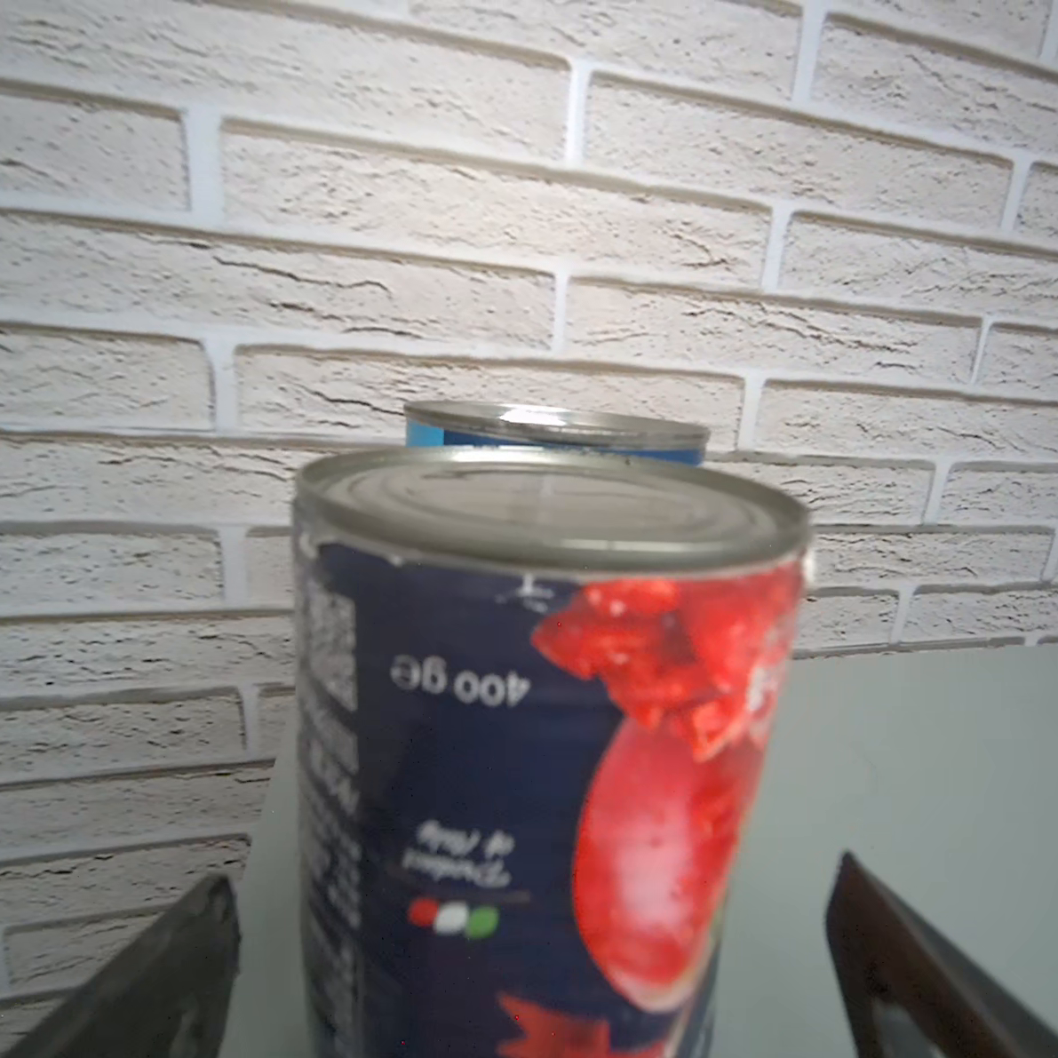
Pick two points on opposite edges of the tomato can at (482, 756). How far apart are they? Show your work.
True size ≈ 5.7 cm
Edges: (298, 756), (763, 756)
Size in pixels = 763 - 298 = 465 px
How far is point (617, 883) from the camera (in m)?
0.065
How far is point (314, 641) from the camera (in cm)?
6.9
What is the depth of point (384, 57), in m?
0.291
